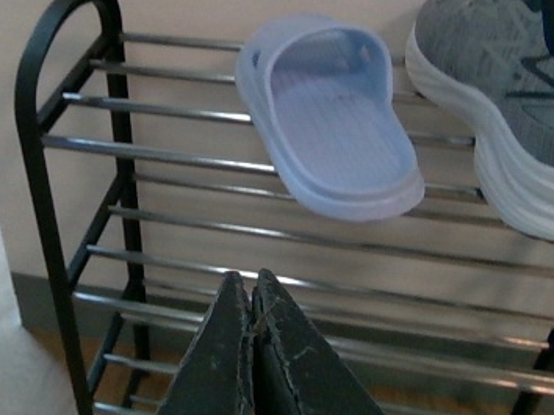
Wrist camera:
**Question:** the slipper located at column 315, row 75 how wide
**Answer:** Best guess: 3.5 inches.

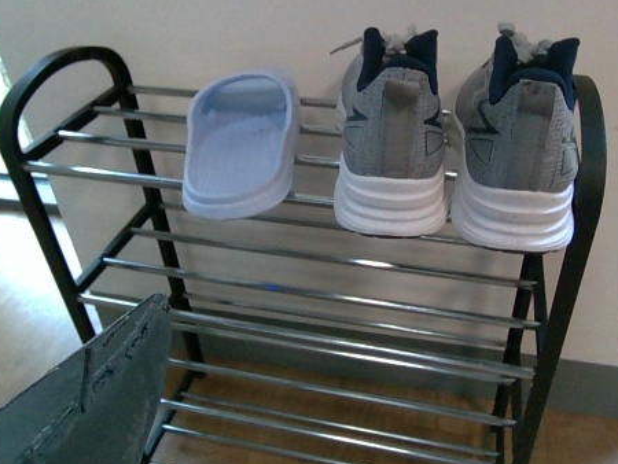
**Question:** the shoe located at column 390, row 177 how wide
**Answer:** Best guess: 2.7 inches.

